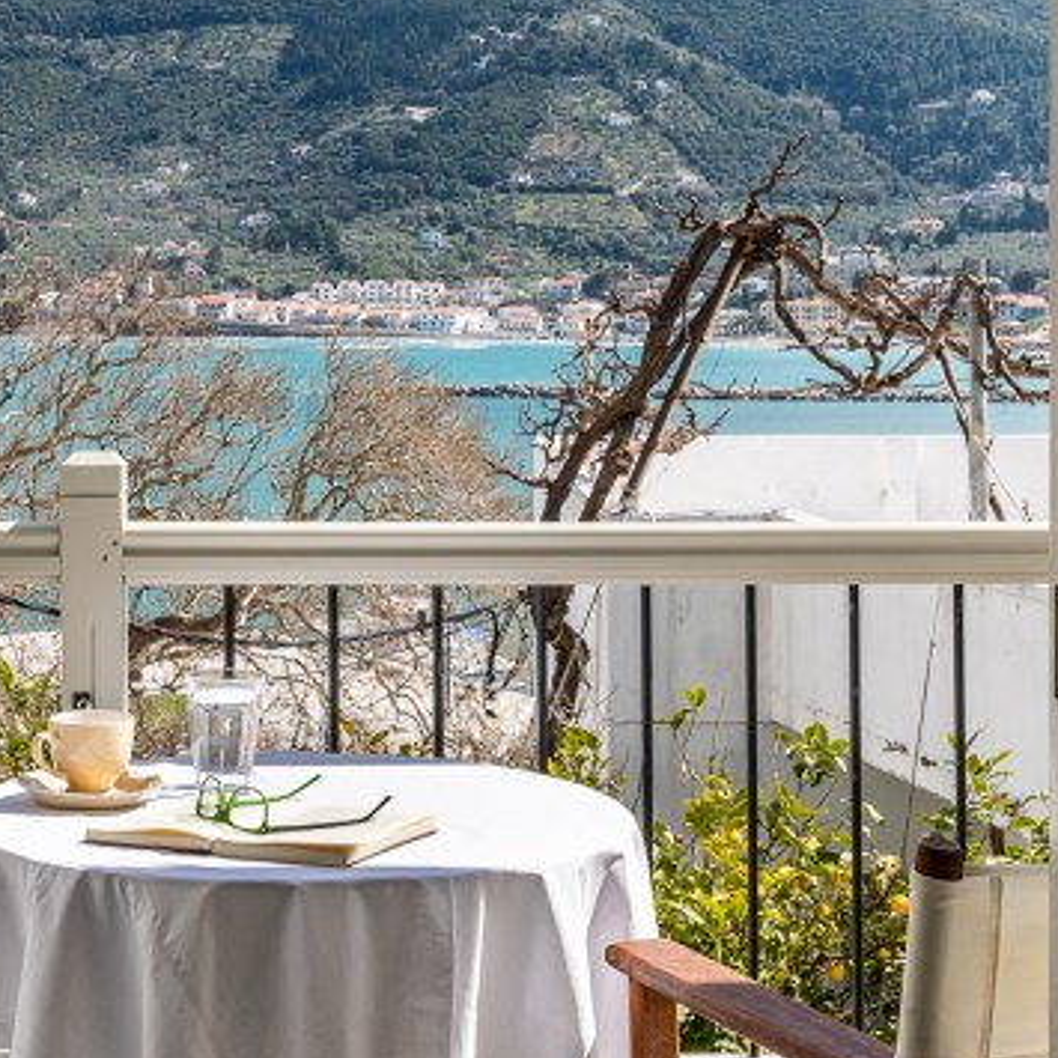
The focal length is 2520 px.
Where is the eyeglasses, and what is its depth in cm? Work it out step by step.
Location: (260, 803)
Endpoints: (198, 800), (382, 812)
Span in pixels = sqrt((382 - 198)^2 + (812 - 800)^2) = 184 px
True span ≈ 17.8 cm
Distance from the camera = focal length * true span / span in pixels = 2520 * 17.8 / 184 = 243.8 cm
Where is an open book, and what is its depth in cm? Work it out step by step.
Location: (278, 838)
Endpoints: (90, 838), (436, 830)
Span in pixels = sqrt((436 - 90)^2 + (838 - 830)^2) = 346 px
True span ≈ 32.0 cm
Distance from the camera = focal length * true span / span in pixels = 2520 * 32.0 / 346 = 233.1 cm
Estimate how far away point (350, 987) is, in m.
2.226
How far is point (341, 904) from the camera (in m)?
2.231
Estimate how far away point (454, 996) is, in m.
2.229
